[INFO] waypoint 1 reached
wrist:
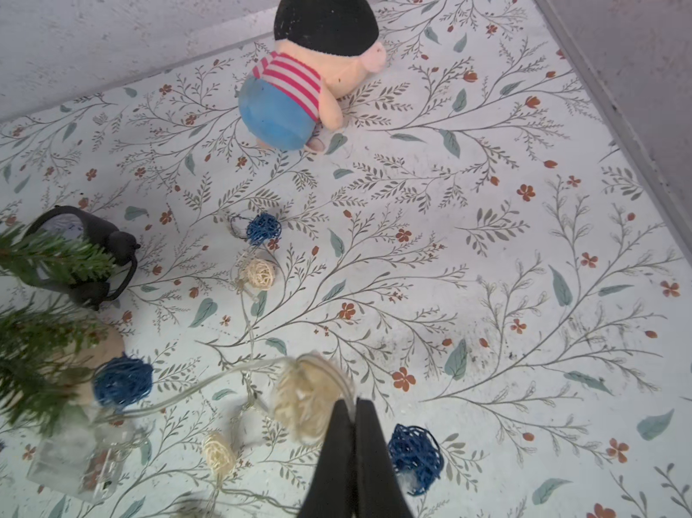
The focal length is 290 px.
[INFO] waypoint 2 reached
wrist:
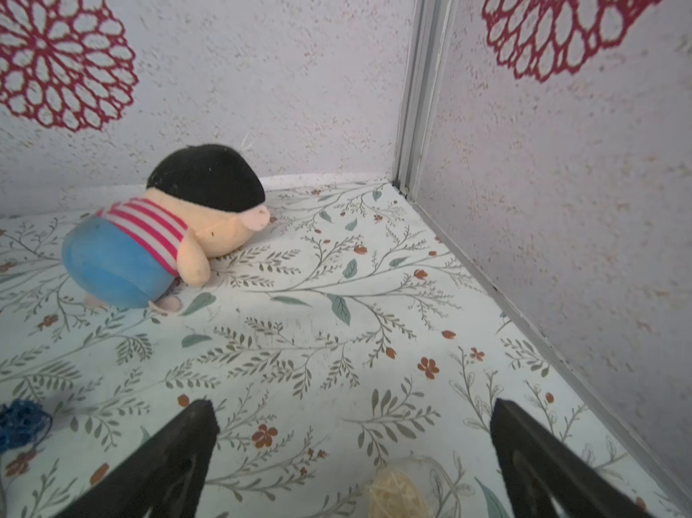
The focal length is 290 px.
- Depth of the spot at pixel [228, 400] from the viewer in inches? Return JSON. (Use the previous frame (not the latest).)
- {"value_in": 10.9}
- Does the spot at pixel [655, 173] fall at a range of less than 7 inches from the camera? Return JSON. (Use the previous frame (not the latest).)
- {"value": false}
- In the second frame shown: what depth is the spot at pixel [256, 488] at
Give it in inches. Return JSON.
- {"value_in": 6.7}
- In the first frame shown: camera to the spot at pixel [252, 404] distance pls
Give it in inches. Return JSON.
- {"value_in": 10.7}
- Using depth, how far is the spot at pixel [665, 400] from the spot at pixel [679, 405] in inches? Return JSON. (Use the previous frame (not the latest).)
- {"value_in": 0.3}
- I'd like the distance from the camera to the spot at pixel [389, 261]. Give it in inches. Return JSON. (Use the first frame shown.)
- {"value_in": 11.3}
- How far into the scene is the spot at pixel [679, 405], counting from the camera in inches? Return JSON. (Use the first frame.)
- {"value_in": 8.4}
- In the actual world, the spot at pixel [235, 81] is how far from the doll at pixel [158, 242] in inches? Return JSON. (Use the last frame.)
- {"value_in": 10.3}
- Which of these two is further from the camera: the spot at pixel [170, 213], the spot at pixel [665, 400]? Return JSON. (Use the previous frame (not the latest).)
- {"value": "spot at pixel [170, 213]"}
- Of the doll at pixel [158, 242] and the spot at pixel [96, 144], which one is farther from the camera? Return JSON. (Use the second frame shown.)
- {"value": "spot at pixel [96, 144]"}
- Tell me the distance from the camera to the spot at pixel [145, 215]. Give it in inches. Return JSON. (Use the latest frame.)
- {"value_in": 9.6}
